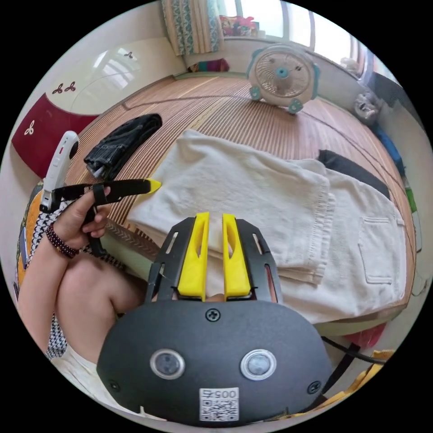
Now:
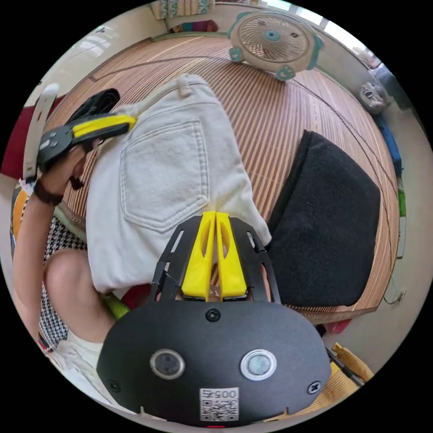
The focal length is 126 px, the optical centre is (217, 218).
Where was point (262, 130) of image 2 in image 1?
[288, 153]
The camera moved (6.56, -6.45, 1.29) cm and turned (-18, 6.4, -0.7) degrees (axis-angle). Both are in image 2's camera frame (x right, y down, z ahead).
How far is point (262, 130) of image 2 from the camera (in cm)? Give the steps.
Same point in image 1: (288, 153)
Lens distortion: too large to triangulate
Depth by eye ≈ 21.3 cm
